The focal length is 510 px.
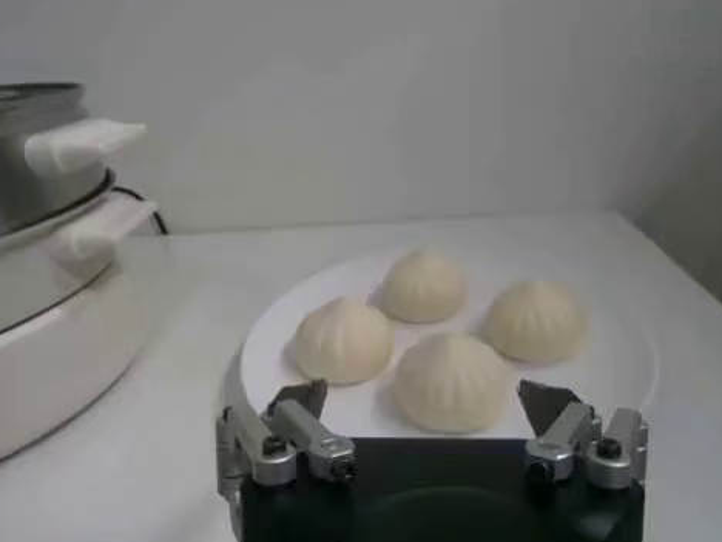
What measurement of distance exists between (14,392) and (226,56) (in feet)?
1.447

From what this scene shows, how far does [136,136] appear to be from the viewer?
1.262 ft

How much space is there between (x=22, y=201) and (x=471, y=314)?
36.4 centimetres

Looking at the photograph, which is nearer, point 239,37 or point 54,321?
point 54,321

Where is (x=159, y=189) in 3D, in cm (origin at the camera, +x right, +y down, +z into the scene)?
(-27.1, -11.1, 70.6)

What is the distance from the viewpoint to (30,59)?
25.71 inches

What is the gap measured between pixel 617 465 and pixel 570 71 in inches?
22.42

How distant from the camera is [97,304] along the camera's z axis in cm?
39.6

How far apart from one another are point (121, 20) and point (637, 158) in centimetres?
66.0

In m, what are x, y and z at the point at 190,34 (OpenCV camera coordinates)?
(-0.202, -0.281, 0.615)

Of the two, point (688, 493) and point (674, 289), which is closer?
point (688, 493)

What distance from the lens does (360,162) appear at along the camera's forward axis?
663mm

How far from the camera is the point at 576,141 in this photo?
625mm

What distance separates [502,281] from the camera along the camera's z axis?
548mm

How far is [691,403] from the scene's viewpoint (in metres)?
0.360

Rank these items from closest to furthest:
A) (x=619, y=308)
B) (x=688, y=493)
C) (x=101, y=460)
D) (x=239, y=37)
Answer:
(x=688, y=493) < (x=101, y=460) < (x=619, y=308) < (x=239, y=37)

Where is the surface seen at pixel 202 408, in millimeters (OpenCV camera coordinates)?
(-120, 105, 395)

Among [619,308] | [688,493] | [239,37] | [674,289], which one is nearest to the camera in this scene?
[688,493]

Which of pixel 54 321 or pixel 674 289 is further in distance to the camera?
pixel 674 289

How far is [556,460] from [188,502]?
0.256 metres

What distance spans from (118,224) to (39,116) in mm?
82

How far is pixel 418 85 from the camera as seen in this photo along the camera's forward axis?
61.3cm

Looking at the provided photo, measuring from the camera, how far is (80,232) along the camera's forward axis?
1.157 ft
